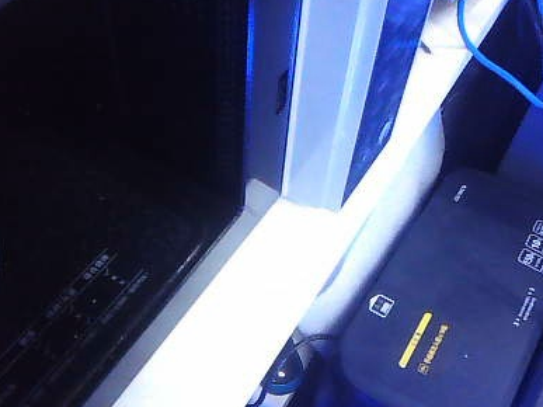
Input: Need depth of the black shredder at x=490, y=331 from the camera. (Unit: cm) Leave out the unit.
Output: 63.1
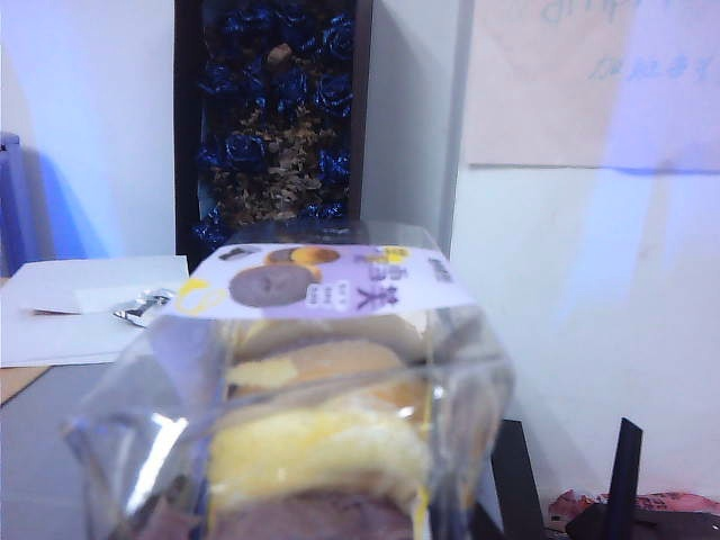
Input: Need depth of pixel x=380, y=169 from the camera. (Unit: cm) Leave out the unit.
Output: 72.7
